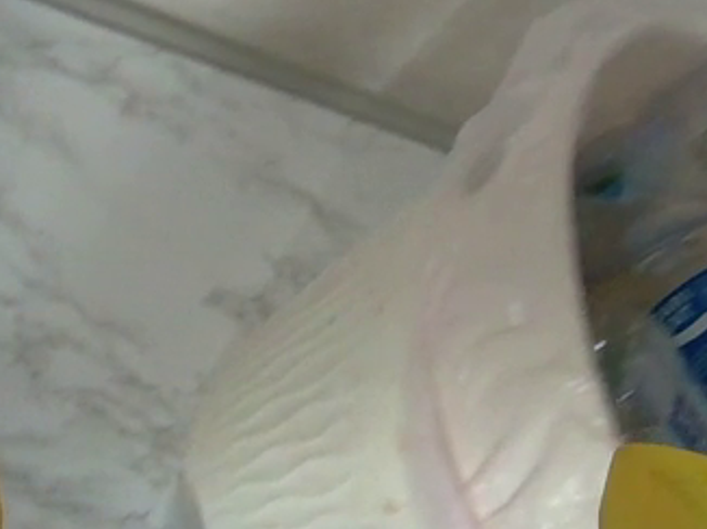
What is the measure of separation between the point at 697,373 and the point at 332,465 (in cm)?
17.1

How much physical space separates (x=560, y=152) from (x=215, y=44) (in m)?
0.398

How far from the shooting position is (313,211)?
57.1cm

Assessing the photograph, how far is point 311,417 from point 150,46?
1.028 ft

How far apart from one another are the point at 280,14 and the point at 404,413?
1.251ft

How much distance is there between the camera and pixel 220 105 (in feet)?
1.833

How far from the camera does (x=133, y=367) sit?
1.512ft

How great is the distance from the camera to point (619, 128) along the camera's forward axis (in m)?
0.383

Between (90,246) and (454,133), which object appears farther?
(454,133)

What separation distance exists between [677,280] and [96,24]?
376 millimetres

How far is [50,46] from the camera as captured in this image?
502 mm

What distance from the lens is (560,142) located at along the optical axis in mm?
239

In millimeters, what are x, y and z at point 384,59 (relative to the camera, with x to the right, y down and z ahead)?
(23, -152, 625)

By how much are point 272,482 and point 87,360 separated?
0.144 m

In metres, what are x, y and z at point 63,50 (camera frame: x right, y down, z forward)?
(-0.179, -0.132, 0.506)

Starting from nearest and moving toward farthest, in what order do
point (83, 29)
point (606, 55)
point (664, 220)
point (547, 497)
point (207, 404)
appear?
point (547, 497) → point (606, 55) → point (664, 220) → point (207, 404) → point (83, 29)

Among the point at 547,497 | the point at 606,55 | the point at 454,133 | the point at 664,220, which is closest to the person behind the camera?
the point at 547,497

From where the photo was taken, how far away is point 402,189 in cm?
62.4

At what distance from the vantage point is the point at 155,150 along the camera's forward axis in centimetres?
51.8

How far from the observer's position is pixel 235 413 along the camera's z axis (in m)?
0.407

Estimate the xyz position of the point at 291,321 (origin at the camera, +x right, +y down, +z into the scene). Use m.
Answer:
(-0.029, 0.026, 0.398)

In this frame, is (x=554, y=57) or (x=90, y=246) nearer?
(x=554, y=57)
